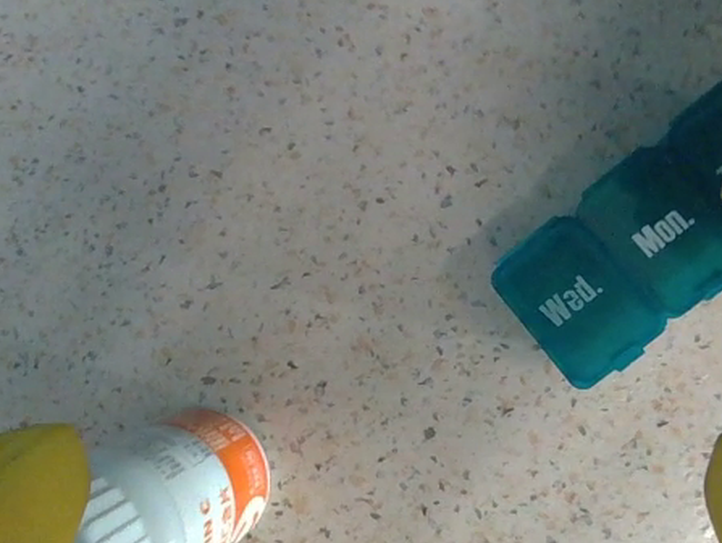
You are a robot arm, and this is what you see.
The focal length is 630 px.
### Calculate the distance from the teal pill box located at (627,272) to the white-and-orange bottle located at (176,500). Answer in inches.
My estimate is 4.9 in.

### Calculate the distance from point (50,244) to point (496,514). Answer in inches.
My estimate is 6.9 in.

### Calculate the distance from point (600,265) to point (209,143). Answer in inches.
My estimate is 5.2 in.

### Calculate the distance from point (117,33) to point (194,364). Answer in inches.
My estimate is 4.8 in.

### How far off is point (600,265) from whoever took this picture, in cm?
It's about 16.2 cm away.

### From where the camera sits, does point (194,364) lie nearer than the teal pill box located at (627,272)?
no

